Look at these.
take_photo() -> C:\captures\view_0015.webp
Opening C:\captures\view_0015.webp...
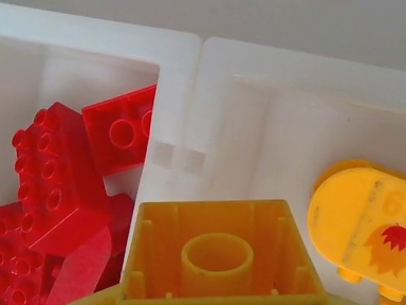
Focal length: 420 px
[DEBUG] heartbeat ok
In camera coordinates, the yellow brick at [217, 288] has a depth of 3.0 in.
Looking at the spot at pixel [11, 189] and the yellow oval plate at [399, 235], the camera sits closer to the yellow oval plate at [399, 235].
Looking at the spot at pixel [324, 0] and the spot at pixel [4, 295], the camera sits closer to the spot at pixel [324, 0].
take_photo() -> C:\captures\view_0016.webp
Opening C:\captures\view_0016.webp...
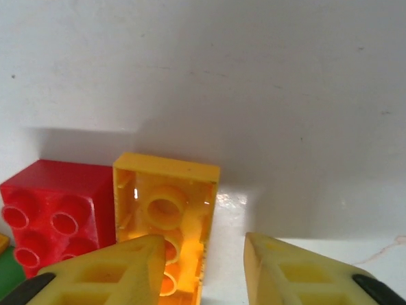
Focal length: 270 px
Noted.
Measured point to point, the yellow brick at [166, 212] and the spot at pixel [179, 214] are 0.3 in apart.
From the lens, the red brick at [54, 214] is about 3.2 in away.
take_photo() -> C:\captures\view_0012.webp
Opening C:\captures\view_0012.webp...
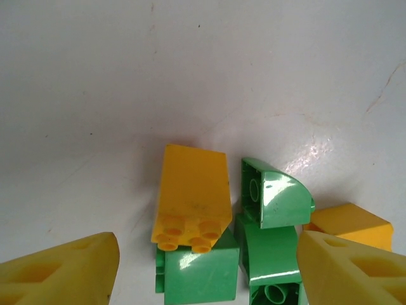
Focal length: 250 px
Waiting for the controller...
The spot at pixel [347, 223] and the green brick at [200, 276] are 3.7 in apart.
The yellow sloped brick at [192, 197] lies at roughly 4.3 in from the camera.
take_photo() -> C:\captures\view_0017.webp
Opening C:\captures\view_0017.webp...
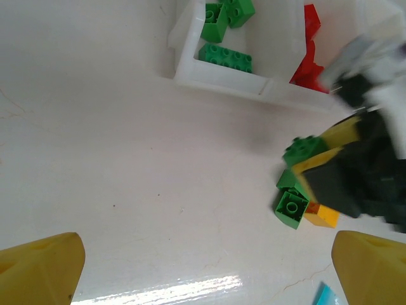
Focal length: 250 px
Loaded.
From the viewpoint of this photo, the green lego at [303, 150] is 9.6 in away.
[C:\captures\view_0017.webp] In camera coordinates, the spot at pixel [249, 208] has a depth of 12.0 in.
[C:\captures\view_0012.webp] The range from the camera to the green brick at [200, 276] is 5.0 in.
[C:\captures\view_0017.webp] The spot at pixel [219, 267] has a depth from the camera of 10.9 in.
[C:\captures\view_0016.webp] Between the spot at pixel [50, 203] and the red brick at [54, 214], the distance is 0.2 in.
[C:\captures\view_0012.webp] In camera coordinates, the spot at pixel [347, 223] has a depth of 5.8 in.
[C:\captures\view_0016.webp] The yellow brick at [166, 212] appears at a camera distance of 3.5 in.
